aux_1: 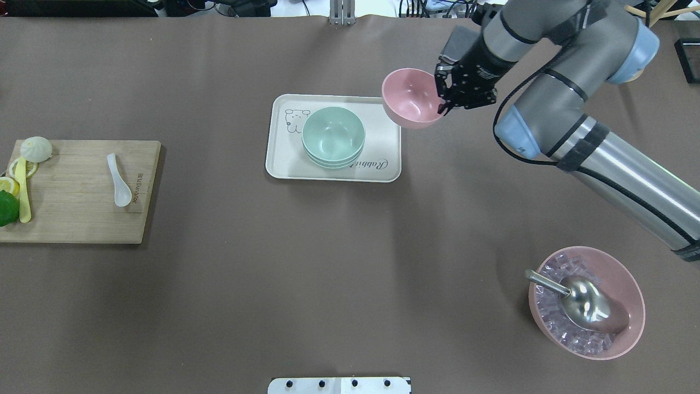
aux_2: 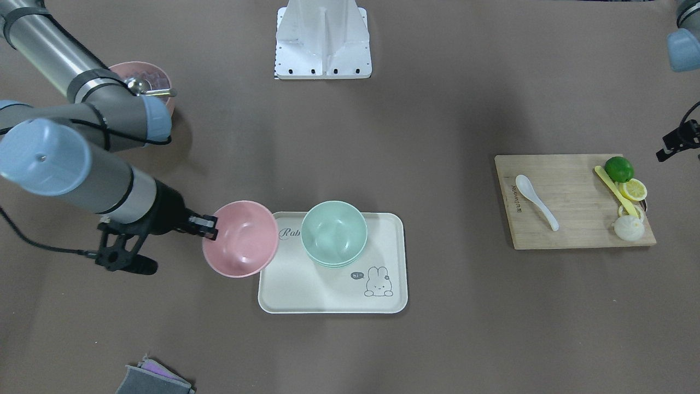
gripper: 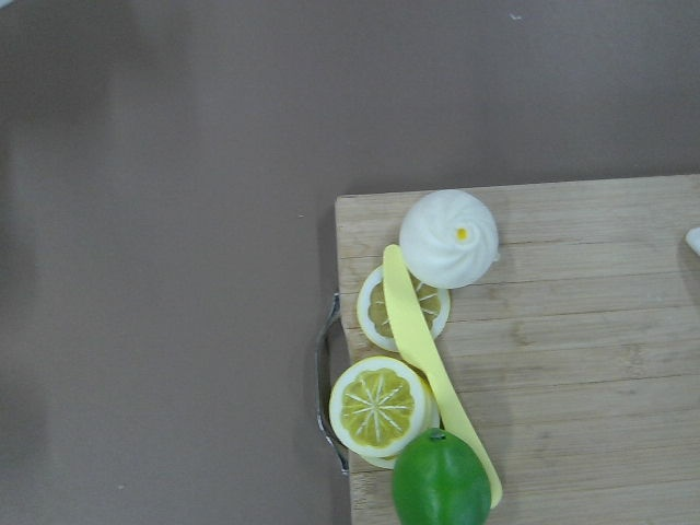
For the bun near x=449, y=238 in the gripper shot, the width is 2 inches.
